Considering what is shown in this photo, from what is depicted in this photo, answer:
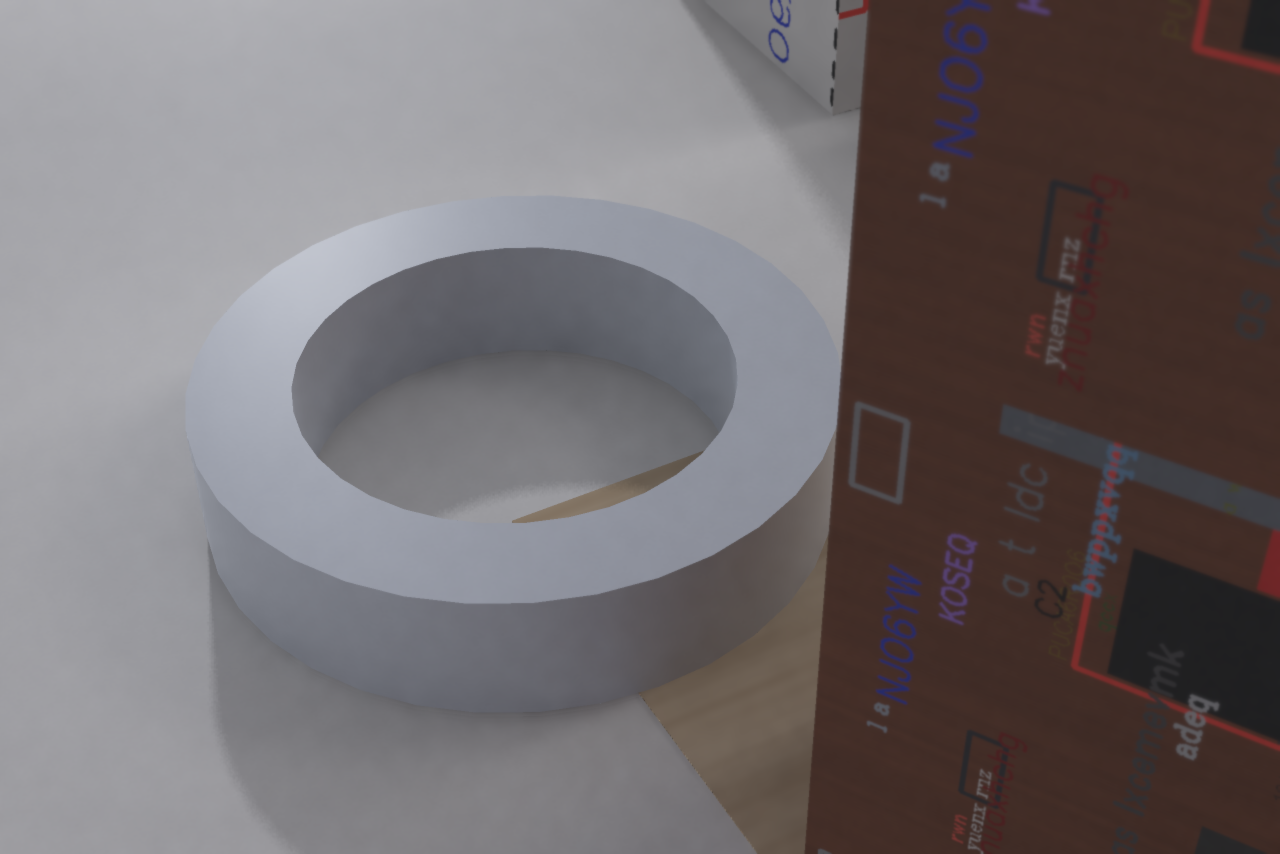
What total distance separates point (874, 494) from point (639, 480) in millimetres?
130

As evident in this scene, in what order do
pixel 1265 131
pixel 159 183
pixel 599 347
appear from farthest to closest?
pixel 159 183, pixel 599 347, pixel 1265 131

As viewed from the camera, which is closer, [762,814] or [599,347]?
[762,814]

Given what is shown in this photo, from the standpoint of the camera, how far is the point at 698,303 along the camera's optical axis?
34.7cm

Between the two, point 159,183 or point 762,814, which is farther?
point 159,183

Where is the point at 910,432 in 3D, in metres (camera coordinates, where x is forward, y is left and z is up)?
(0.210, -0.029, -0.001)

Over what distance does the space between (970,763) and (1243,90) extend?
0.098 m

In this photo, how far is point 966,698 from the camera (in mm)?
229

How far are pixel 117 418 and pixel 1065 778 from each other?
20.3 centimetres

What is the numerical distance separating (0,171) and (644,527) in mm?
203

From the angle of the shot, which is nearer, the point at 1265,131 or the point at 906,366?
the point at 1265,131

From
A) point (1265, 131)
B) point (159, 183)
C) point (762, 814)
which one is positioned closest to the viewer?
point (1265, 131)

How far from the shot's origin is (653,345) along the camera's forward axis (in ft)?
1.195

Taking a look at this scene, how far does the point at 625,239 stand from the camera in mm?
362

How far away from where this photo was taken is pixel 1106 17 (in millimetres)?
170

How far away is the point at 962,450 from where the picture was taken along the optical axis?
0.207 m

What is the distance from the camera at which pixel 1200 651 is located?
0.206 metres

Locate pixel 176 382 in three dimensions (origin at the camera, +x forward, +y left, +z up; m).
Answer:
(0.369, 0.088, 0.008)

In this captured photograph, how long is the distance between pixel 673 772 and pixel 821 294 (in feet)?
0.419

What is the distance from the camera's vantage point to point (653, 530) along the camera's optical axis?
300 mm

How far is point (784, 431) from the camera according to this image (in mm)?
318

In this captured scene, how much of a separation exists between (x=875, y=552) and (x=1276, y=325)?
60 millimetres

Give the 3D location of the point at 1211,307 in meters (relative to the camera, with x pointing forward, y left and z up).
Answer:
(0.181, -0.053, 0.011)
